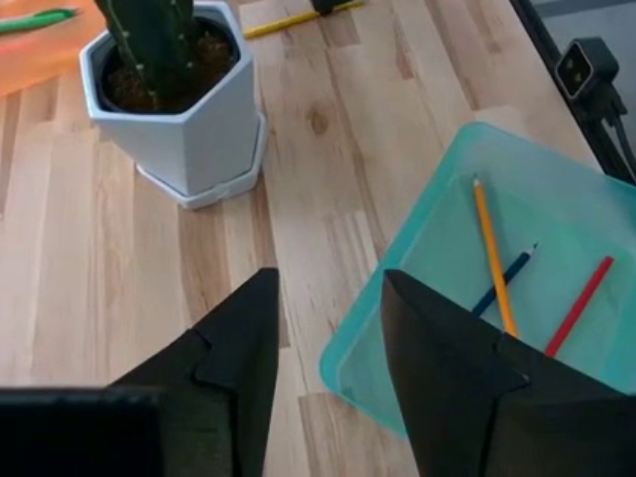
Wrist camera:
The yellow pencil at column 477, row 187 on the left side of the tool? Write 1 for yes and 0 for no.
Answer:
0
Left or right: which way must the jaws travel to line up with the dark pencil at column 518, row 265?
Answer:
Easy: right.
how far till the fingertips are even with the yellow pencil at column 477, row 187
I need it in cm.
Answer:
Roughly 34.5 cm ahead of the tips.
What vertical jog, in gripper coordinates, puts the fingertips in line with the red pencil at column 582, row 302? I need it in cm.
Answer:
In the end effector's frame, the vertical correction needed to align with the red pencil at column 582, row 302 is 15.5 cm down.
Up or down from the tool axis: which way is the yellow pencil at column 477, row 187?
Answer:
It's down in the gripper's frame.
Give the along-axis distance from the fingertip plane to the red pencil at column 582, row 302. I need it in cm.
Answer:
Looks like 25.6 cm.
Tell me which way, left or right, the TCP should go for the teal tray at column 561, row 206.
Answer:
It's right for the teal tray at column 561, row 206.
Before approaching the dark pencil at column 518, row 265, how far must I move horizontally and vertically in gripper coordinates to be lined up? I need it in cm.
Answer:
Shift 18.2 cm to the right and 13.5 cm down.
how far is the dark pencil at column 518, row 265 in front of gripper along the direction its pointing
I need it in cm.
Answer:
The dark pencil at column 518, row 265 is 28.4 cm ahead.
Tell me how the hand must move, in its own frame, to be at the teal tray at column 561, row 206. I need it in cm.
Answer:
In the gripper frame, the offset from the fingertips to the teal tray at column 561, row 206 is 22.8 cm to the right, 9.2 cm down and 31.6 cm forward.
